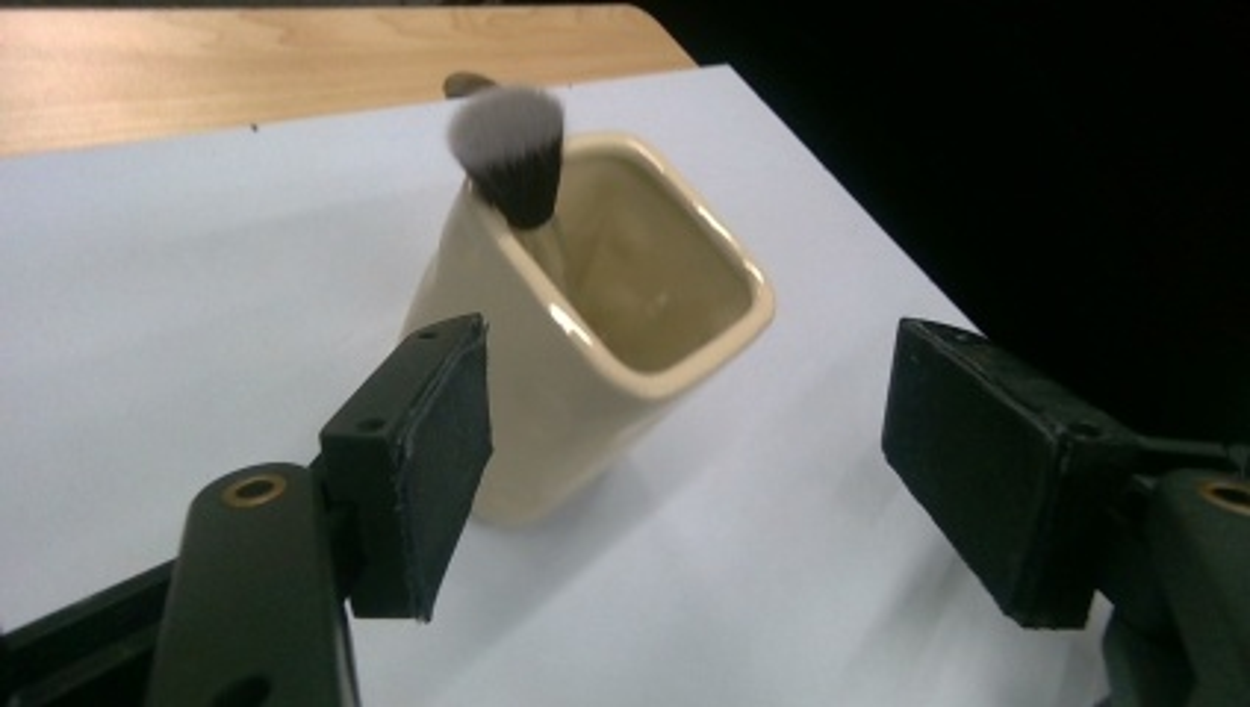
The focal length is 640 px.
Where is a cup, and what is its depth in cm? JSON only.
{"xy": [632, 287], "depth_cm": 23.7}
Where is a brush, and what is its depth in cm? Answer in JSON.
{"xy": [505, 136], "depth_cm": 14.9}
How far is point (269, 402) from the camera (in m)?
0.22
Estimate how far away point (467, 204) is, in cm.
16.1
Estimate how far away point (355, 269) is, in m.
0.26
